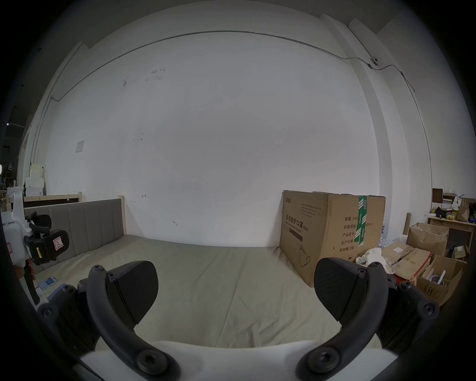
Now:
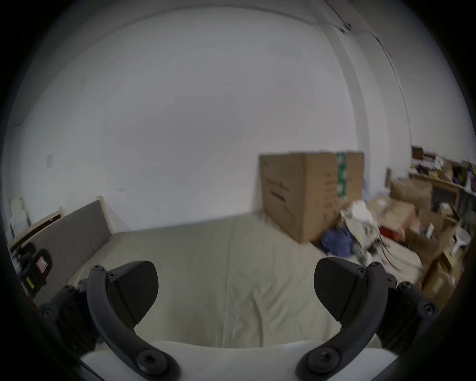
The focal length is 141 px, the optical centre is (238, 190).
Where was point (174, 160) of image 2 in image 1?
[200, 182]
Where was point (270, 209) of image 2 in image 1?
[285, 247]
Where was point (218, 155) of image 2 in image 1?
[244, 185]
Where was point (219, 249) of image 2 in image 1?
[227, 276]
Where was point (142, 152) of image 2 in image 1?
[172, 167]
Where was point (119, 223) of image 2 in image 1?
[135, 227]
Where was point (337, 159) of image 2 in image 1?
[358, 201]
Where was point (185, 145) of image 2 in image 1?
[213, 170]
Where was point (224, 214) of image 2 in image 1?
[238, 244]
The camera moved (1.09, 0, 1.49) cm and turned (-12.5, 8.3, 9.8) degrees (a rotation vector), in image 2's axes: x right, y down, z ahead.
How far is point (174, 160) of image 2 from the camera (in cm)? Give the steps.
Same point in image 1: (200, 182)
Lens distortion: too large to triangulate
Estimated depth ≈ 103.4 cm
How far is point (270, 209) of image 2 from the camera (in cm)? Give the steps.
Same point in image 1: (285, 247)
Lens distortion: too large to triangulate
Estimated depth ≈ 110.5 cm
